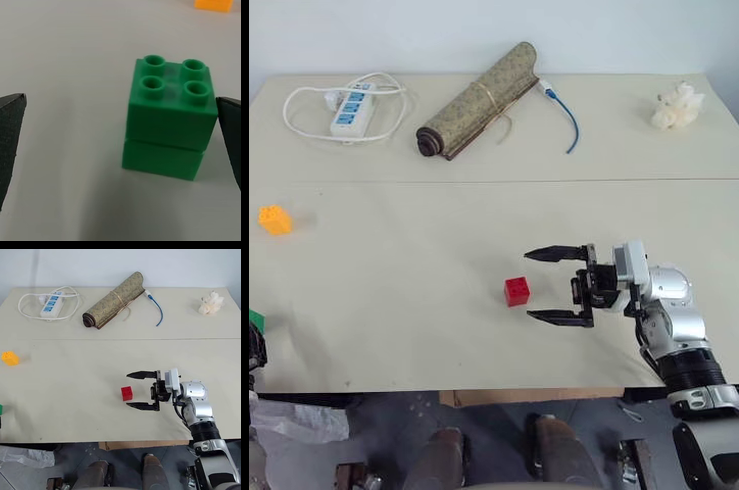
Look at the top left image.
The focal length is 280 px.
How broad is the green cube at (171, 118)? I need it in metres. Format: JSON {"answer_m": 0.030}
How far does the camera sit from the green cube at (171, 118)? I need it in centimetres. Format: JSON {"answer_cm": 9.7}
